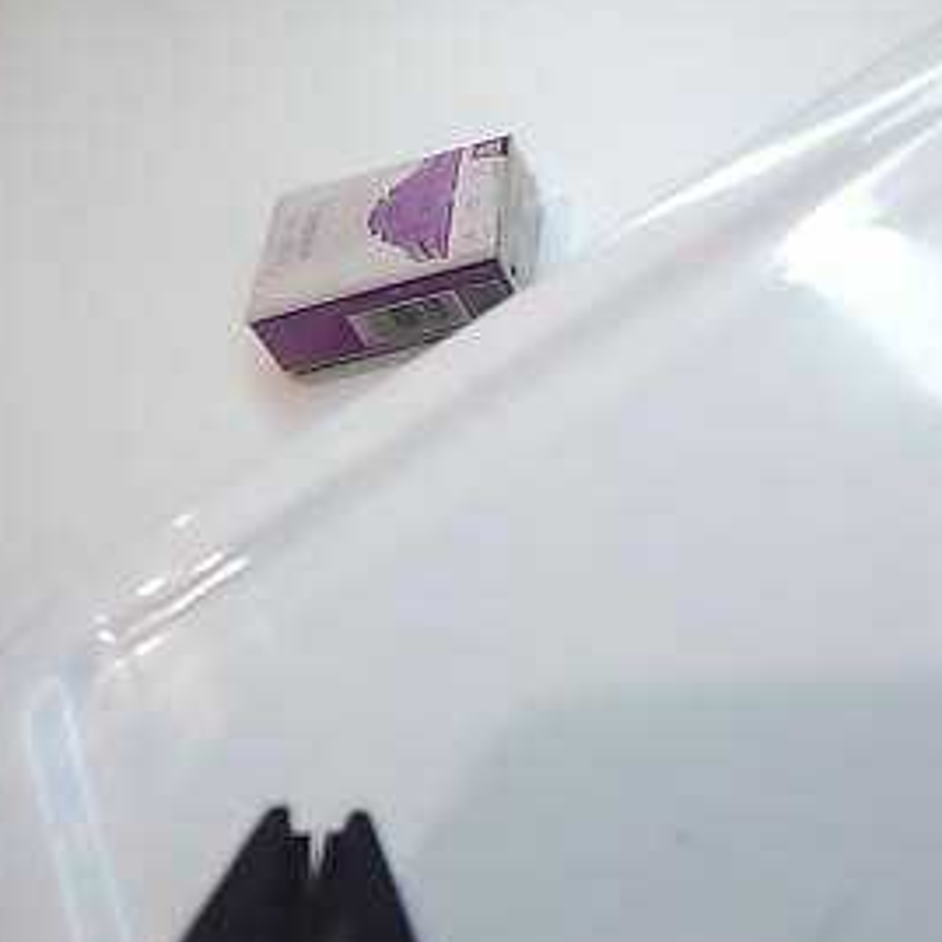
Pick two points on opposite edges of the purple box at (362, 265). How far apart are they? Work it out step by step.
Actual span ≈ 8.0 cm
Endpoints: (253, 295), (537, 219)
Apparent span = √((537 − 253)² + (295 − 219)²) = 294 px
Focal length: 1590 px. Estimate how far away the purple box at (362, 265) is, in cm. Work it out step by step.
Distance from the camera = focal length × actual span ÷ apparent span = 1590 × 8.0 ÷ 294 = 43.3 cm
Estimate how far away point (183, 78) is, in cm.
61.4
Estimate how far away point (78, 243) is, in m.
0.549
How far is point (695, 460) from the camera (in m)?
0.356
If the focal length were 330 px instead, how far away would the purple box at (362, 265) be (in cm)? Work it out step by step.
Distance from the camera = focal length × actual span ÷ apparent span = 330 × 8.0 ÷ 294 = 9.0 cm
